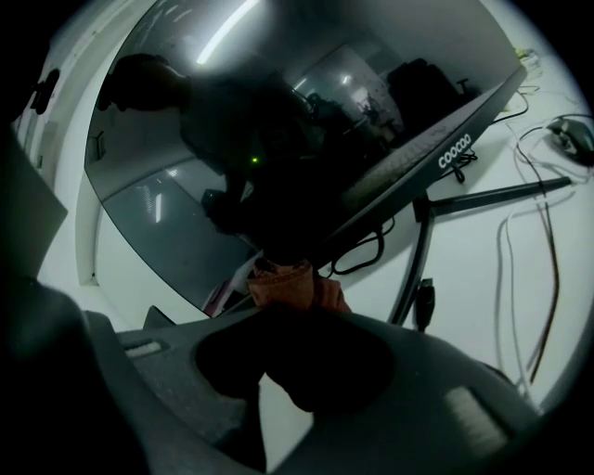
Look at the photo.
How far is it from the point at (x=372, y=263) over to the point at (x=404, y=251)? I need it in centimetres. Number only.
5.0
Find the distance between the point at (x=385, y=273) and the camera. I need it in centimetres. Number only.
17.0
Looking at this photo, is the point at (x=375, y=260) farther from the camera than the cloth? Yes or no?
Yes.
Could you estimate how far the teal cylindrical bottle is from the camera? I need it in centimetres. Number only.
Not visible.
